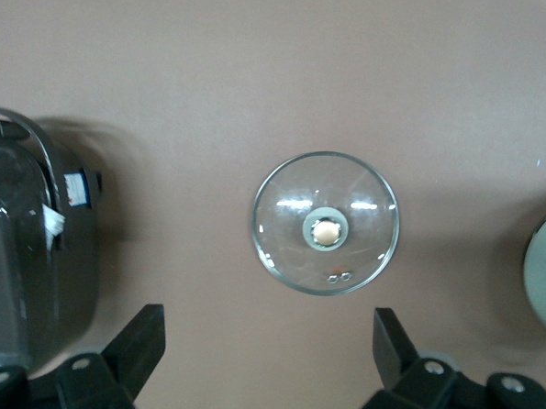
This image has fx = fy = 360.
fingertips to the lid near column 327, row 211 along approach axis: 388 millimetres.
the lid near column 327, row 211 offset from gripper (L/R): 64 millimetres to the right.
